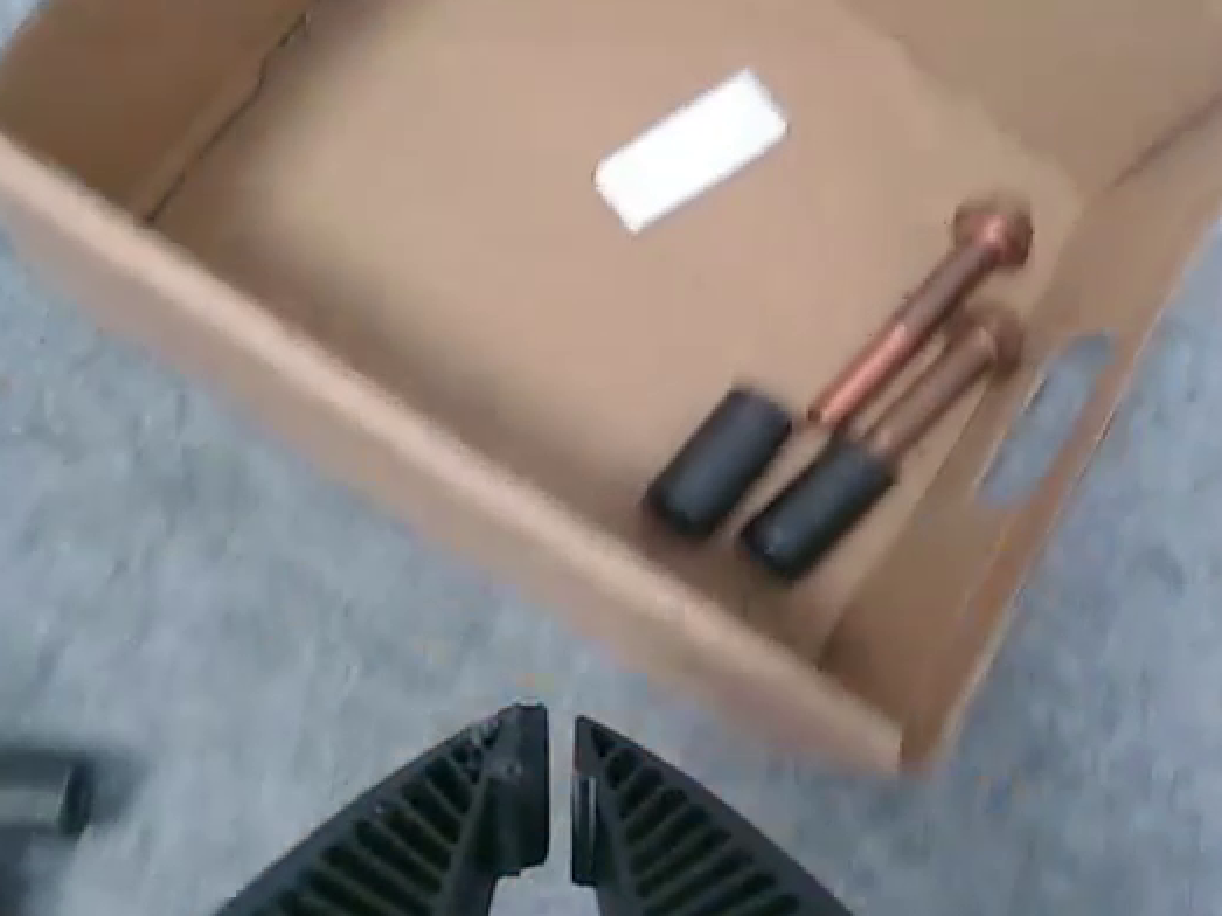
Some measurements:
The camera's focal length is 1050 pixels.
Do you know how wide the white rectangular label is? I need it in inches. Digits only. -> 0.8
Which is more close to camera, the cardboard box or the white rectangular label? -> cardboard box
